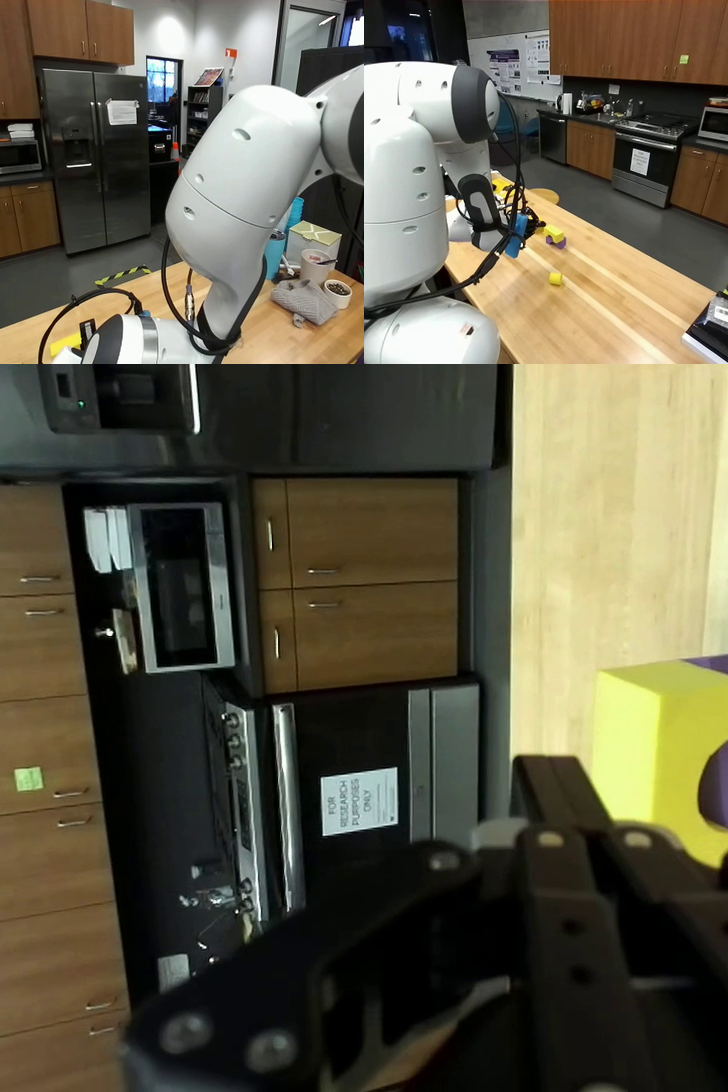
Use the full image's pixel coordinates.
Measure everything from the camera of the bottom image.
> What would you say the width of the sign at column 359, row 802 is? Round it.
Just about 0.3m.
> Along the viewing direction, how far away is the green sticky note at column 29, row 781? Round it.
Maybe 2.6m.
> Depth of the oven door at column 348, row 728 from the viewer? Round it.
Maybe 2.6m.
> I want the one farther from the camera, the yellow block at column 629, row 747 or the sign at column 359, row 802.
The sign is further away.
